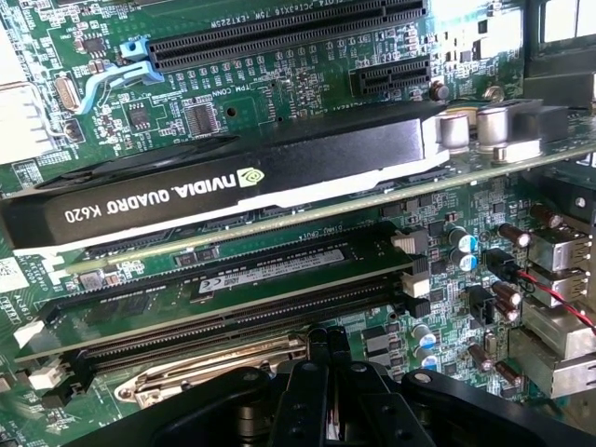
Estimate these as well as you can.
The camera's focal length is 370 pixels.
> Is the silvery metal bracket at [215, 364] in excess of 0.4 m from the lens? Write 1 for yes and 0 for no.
0
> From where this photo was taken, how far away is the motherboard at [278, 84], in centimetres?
The motherboard at [278, 84] sits about 12.9 cm away.
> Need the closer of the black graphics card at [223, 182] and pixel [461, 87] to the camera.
Looks like the black graphics card at [223, 182].
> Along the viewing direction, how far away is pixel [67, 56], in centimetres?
Maybe 11.7 cm.
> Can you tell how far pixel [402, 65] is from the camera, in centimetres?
Close to 12.3 cm.
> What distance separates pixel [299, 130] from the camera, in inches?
Somewhere near 3.2 in.
